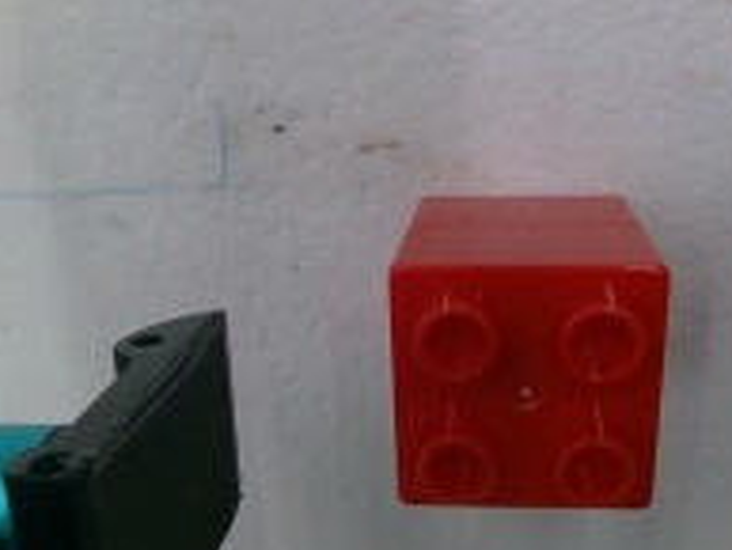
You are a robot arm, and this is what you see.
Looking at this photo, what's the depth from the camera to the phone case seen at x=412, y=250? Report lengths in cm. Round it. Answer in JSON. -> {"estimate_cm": null}
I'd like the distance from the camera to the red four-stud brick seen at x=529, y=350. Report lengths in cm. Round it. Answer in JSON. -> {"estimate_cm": 9}
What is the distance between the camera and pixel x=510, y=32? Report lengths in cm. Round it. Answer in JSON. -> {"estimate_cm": 12}
